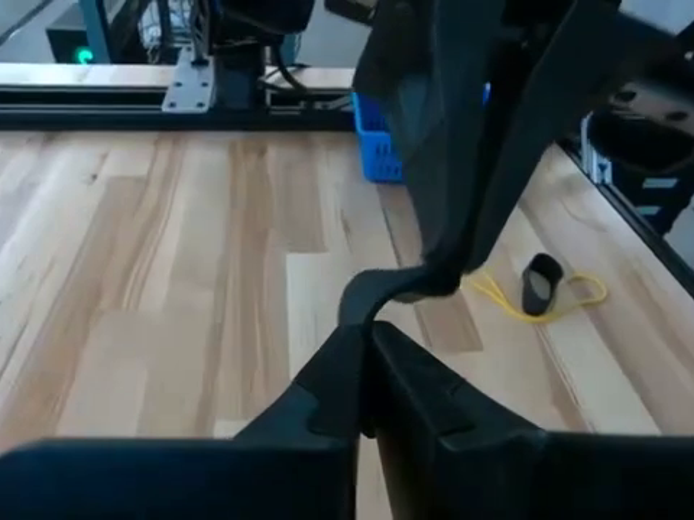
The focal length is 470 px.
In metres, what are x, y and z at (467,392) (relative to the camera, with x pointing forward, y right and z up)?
(0.071, 0.018, -0.020)

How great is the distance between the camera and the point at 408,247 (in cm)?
39.0

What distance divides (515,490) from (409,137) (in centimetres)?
11.6

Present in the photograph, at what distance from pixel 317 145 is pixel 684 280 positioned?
0.353 metres

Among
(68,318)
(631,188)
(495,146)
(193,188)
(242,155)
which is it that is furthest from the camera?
(631,188)

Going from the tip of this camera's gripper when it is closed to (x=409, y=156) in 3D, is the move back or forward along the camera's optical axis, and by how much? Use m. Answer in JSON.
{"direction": "forward", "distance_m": 0.030}

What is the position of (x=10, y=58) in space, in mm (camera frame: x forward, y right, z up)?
(2580, -1931, 1159)

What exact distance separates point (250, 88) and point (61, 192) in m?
0.216

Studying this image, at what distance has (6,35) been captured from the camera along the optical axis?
9.424 ft

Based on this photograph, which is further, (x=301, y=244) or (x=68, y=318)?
(x=301, y=244)

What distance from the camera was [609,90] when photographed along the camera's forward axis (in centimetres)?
14.1

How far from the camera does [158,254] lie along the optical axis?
1.184 feet

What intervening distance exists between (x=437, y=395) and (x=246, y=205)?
36.6cm

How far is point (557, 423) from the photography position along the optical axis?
0.929 feet

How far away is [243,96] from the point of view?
500 millimetres

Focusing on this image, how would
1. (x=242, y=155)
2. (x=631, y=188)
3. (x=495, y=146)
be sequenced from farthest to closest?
(x=631, y=188)
(x=242, y=155)
(x=495, y=146)

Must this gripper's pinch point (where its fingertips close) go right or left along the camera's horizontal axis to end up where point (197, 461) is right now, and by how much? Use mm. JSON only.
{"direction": "left", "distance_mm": 16}

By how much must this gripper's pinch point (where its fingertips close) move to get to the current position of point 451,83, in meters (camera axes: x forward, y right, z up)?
(0.012, 0.022, 0.066)

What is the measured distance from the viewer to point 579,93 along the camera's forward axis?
0.131 metres

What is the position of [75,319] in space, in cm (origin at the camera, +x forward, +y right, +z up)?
(30.8, -18.5, -4.1)

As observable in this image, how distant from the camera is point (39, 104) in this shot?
49.4cm

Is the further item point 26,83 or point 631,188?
point 631,188

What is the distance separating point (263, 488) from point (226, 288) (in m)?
0.317

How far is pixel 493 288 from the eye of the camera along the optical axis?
363 millimetres

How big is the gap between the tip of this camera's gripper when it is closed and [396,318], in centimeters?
22.7

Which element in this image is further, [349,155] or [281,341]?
[349,155]

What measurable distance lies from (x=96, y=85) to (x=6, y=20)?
354.7cm
